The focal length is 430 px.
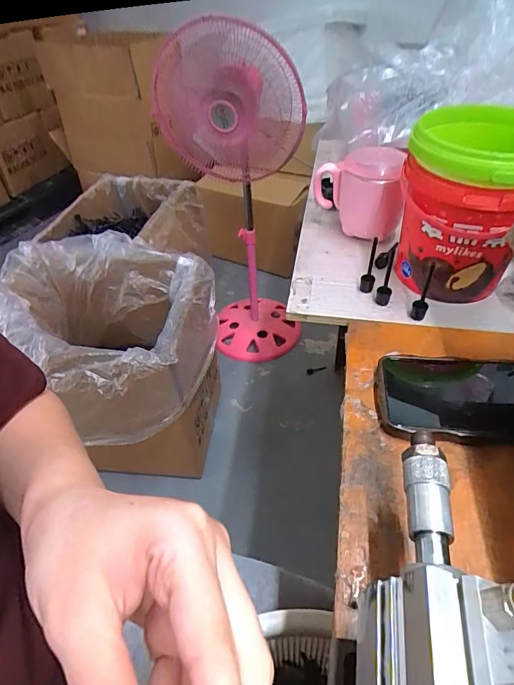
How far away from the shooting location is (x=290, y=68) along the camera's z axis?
819mm

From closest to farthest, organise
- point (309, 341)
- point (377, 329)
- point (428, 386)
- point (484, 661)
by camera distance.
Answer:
point (484, 661) < point (377, 329) < point (428, 386) < point (309, 341)

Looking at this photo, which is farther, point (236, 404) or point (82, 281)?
point (236, 404)

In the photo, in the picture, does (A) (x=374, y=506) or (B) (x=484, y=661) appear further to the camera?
(A) (x=374, y=506)

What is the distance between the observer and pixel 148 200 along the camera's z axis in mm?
1343

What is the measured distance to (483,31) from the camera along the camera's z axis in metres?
0.569

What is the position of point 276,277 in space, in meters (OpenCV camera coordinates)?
(0.077, -0.260, 1.715)

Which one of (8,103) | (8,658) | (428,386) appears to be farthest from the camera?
(8,103)

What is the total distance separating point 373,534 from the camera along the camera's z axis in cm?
27.9

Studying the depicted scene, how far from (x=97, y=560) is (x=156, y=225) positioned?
1090 mm

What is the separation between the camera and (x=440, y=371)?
1.630ft

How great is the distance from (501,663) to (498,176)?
0.322 metres

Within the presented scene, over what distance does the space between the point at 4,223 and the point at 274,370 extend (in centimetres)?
158.0

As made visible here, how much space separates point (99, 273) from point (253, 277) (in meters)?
0.532

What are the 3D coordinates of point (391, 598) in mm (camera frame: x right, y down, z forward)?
(60, 115, 192)

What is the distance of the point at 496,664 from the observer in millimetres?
156

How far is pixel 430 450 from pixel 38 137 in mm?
2541

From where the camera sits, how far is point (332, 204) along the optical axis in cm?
55.1

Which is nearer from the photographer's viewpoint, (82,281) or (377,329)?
(377,329)

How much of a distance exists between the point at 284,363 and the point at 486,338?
37.01 inches

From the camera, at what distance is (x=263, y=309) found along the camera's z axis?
4.882 feet

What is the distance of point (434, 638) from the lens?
0.167 meters

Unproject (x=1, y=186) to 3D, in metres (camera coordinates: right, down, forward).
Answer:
(-1.220, -0.743, 2.035)
